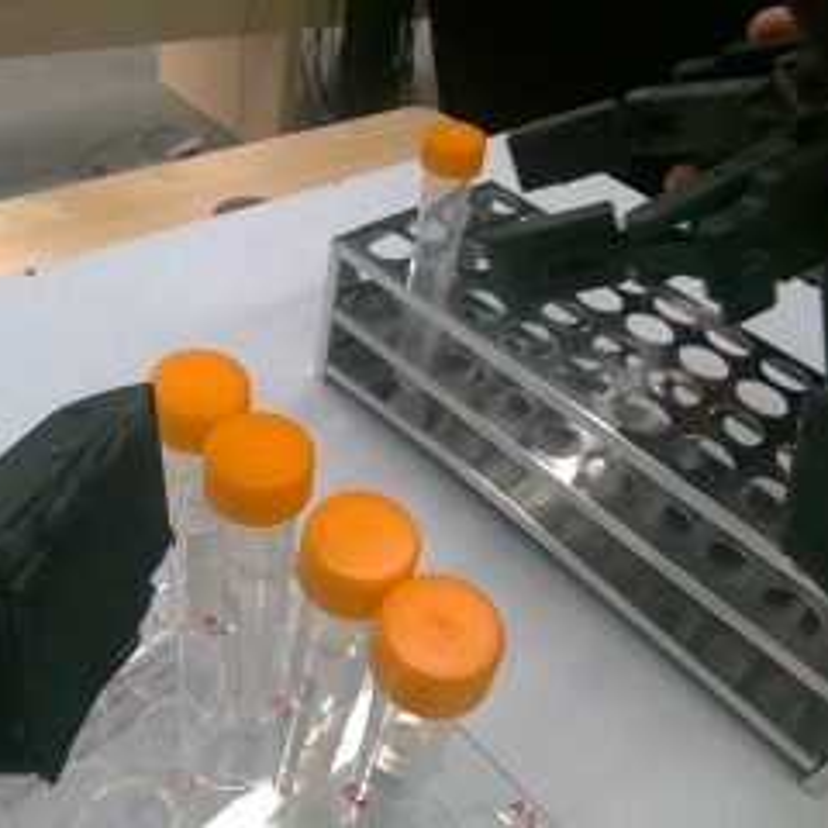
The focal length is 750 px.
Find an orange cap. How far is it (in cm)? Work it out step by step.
Pixel: (439, 626)
Endpoints: (436, 577), (436, 715)
Apparent size = 715 - 577 = 138 px
Actual size ~ 2.1 cm
Distance = focal length * actual size / apparent size = 750 * 2.1 / 138 = 11.4 cm
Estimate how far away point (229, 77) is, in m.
1.93
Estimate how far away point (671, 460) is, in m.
0.23
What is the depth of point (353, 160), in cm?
55.5
